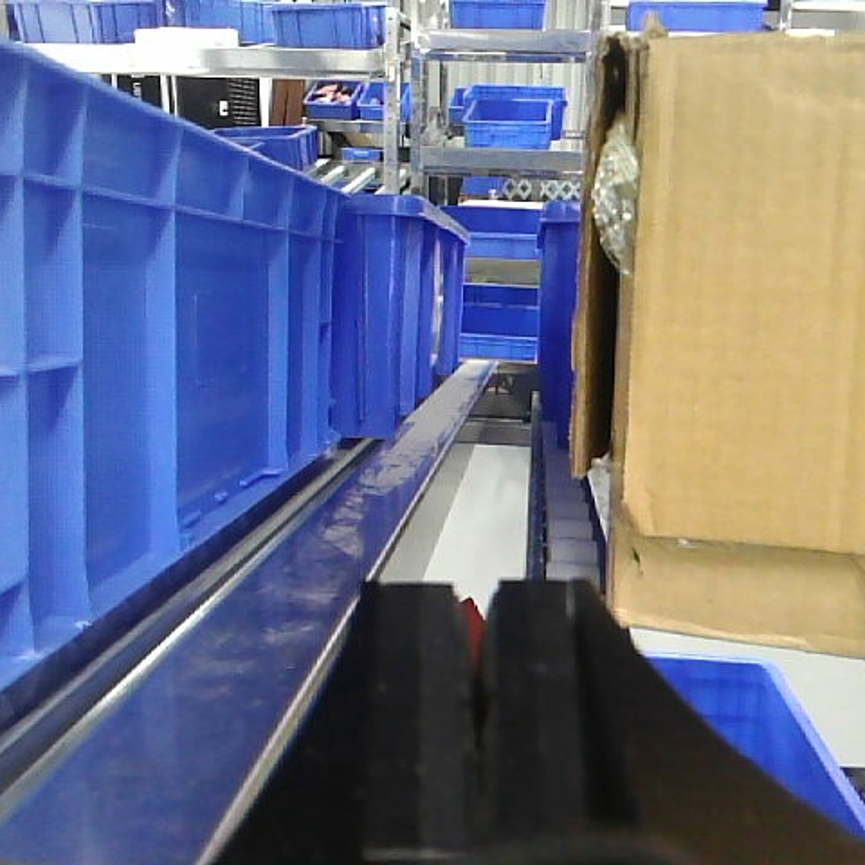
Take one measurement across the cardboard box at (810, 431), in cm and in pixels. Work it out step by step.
True size ≈ 18.7 cm
Opposite edges: (810, 38), (810, 649)
Size in pixels = 649 - 38 = 611 px
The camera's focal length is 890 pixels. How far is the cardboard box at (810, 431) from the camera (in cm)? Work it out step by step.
Depth = focal length * true size / size in pixels = 890 * 18.7 / 611 = 27.2 cm
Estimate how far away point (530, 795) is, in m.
0.072
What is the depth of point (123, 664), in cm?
28.6
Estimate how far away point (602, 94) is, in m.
0.292
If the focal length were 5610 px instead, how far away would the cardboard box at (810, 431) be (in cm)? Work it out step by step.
Depth = focal length * true size / size in pixels = 5610 * 18.7 / 611 = 171.7 cm
